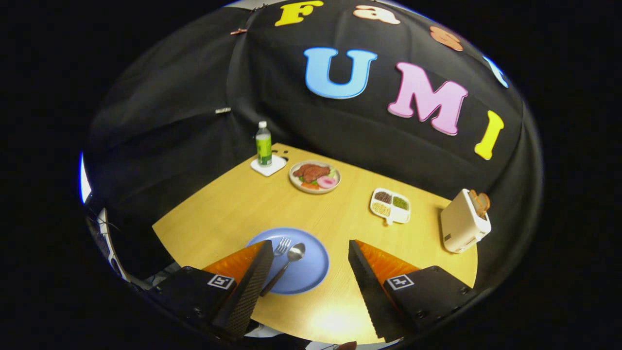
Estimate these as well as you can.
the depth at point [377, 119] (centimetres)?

60.9

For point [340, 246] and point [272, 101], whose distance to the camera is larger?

point [272, 101]

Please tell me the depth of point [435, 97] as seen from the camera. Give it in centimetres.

41.7

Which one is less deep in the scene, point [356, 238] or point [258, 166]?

point [356, 238]

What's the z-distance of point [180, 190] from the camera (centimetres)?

75.6

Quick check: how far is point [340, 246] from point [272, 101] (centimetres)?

86.5

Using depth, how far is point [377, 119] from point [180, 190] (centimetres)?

121.8

